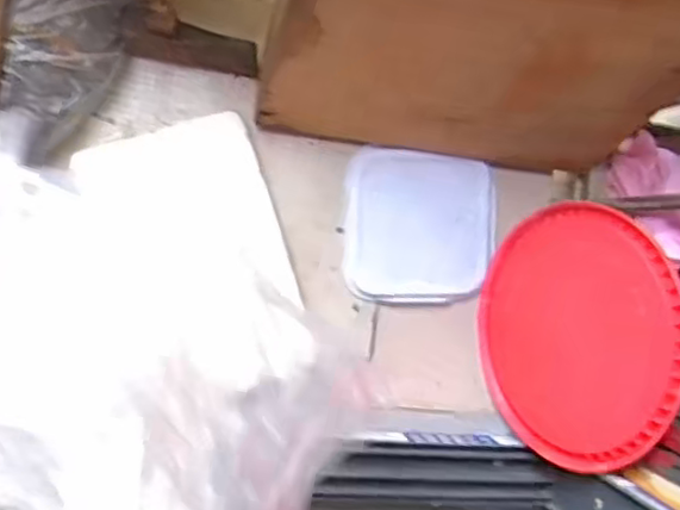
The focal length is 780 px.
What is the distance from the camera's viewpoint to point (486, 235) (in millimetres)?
991

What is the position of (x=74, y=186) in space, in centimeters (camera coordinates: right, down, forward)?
(-30.6, -7.9, 90.3)

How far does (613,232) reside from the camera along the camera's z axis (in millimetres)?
833

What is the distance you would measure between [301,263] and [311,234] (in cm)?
3.9

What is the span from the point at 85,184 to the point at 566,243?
557 mm

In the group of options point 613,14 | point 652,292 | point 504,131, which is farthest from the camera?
point 504,131

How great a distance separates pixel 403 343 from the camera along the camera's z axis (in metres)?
0.997

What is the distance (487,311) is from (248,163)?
1.153ft

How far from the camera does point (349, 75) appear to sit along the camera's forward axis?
828mm

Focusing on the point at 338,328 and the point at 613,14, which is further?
the point at 338,328

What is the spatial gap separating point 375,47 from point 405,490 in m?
0.533

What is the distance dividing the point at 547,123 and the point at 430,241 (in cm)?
20.5

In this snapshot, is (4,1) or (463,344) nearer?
(4,1)

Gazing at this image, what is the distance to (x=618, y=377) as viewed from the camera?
0.827 m

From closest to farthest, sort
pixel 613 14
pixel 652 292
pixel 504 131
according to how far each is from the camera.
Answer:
pixel 613 14
pixel 652 292
pixel 504 131

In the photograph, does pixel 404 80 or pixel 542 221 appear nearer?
pixel 404 80

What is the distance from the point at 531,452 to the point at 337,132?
18.12 inches

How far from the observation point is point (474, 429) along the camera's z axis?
38.43 inches

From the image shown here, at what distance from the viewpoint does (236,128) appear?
0.921 m

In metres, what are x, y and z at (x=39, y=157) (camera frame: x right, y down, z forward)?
(-0.340, -0.110, 0.888)

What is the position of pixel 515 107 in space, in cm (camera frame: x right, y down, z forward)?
(19.3, -16.2, 86.2)

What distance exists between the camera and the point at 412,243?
989 mm

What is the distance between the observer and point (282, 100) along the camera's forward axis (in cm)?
86.6
